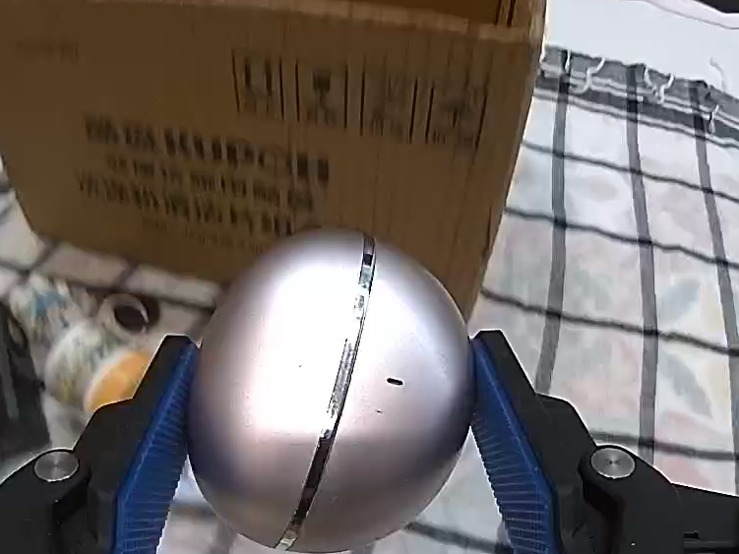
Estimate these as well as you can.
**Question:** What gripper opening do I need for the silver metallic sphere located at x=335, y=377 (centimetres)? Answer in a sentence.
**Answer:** The breadth of the silver metallic sphere located at x=335, y=377 is about 5.0 centimetres.

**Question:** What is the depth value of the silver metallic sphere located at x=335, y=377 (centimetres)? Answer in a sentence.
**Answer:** In camera coordinates, the silver metallic sphere located at x=335, y=377 has a depth of 9.6 centimetres.

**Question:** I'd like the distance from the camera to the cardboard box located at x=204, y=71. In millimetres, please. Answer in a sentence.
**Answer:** In camera coordinates, the cardboard box located at x=204, y=71 has a depth of 194 millimetres.

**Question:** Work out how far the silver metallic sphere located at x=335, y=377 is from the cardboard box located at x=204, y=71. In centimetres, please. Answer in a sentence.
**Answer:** The silver metallic sphere located at x=335, y=377 and the cardboard box located at x=204, y=71 sit about 12.8 centimetres from each other.

